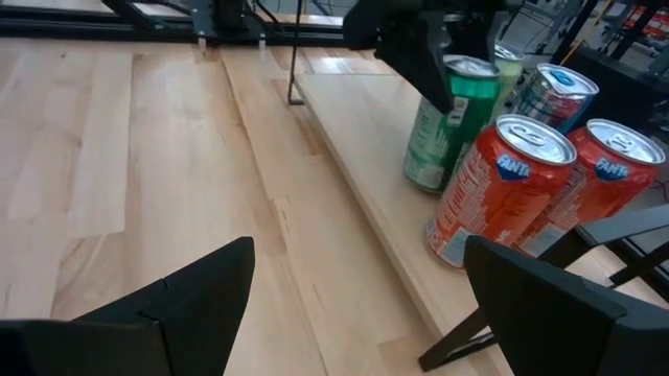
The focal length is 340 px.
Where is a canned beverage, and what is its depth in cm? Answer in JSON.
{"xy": [558, 93], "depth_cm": 28.3}
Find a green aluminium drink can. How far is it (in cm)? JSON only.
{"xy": [444, 134], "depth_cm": 30.3}
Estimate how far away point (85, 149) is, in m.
0.372
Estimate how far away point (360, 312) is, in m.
0.295
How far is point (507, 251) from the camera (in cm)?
9.1
